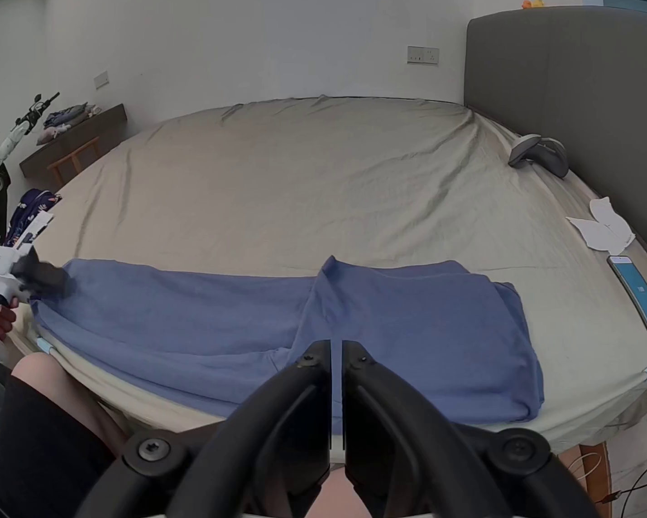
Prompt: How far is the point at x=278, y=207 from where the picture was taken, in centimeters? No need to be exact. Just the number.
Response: 42

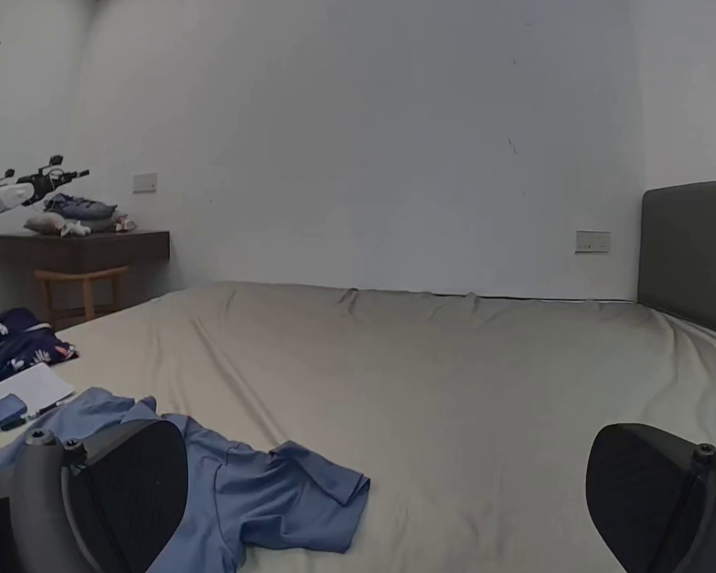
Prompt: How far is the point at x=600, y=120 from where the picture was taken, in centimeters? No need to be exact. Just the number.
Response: 120

